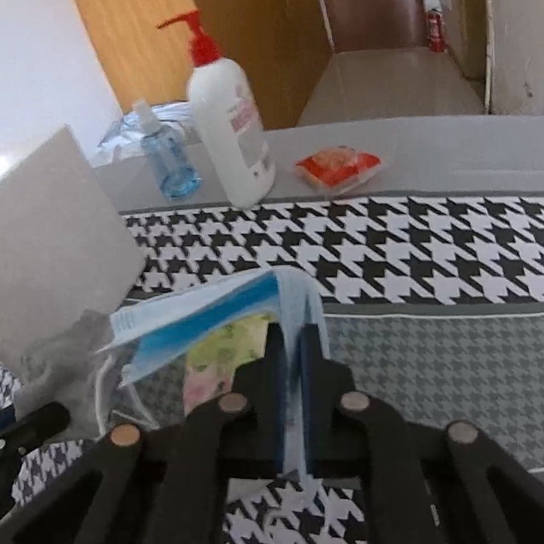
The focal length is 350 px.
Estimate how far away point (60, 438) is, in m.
0.151
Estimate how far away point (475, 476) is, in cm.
5.1
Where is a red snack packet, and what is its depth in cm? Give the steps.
Pixel: (334, 169)
Opposite edges: (308, 181), (369, 153)
Size in the image = √((369 − 308)² + (181 − 153)²) = 67 px
Real size ≈ 6.5 cm
Distance from the camera = focal length × real size ÷ size in the image = 350 × 6.5 ÷ 67 = 34.0 cm
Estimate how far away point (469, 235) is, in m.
0.256
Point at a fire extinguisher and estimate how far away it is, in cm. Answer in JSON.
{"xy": [435, 19], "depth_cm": 269.3}
